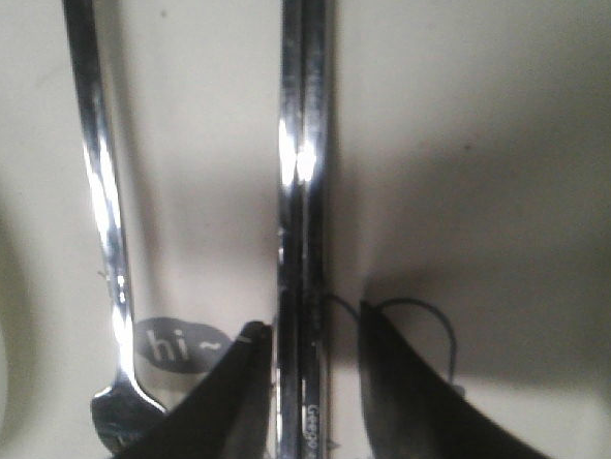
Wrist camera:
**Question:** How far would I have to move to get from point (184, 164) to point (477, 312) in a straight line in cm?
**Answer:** ~7.7 cm

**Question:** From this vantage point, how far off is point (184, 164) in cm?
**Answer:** Approximately 12.3 cm.

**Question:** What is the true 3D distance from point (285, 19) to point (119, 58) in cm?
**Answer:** My estimate is 4.1 cm.

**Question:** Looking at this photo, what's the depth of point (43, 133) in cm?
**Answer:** I'd say 12.8 cm.

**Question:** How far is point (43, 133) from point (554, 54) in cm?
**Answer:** About 11.7 cm, straight-line.

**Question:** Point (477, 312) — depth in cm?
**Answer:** About 11.9 cm.

